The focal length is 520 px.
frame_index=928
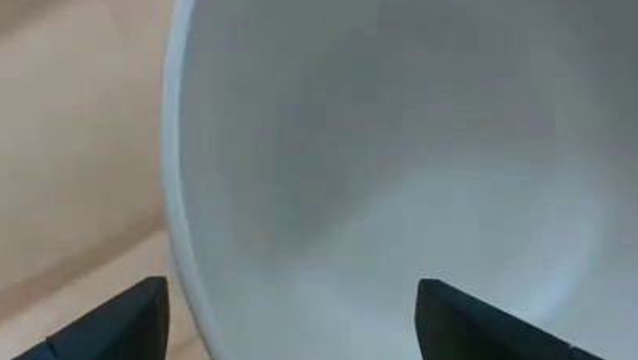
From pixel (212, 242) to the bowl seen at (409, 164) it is 3.3 inches.
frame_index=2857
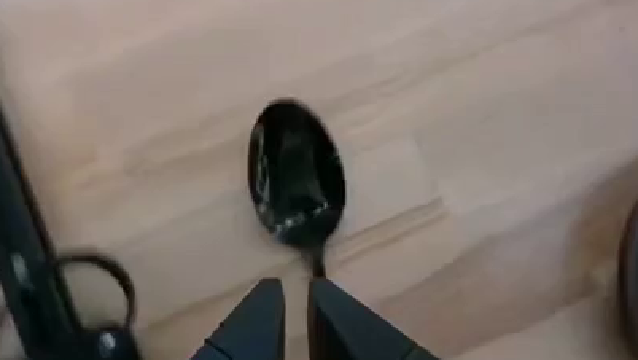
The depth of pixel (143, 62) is 9.6 inches.
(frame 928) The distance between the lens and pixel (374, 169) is 6.5 inches.
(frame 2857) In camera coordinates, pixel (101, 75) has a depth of 9.5 inches.
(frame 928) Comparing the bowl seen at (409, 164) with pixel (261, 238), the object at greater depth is the bowl seen at (409, 164).
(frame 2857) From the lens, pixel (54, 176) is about 9.1 inches away.
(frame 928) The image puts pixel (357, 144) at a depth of 6.4 inches.
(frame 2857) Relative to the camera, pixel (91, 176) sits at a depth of 9.1 inches.
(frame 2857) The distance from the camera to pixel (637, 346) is 9.3 inches.
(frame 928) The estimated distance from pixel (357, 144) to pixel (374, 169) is 0.4 inches.
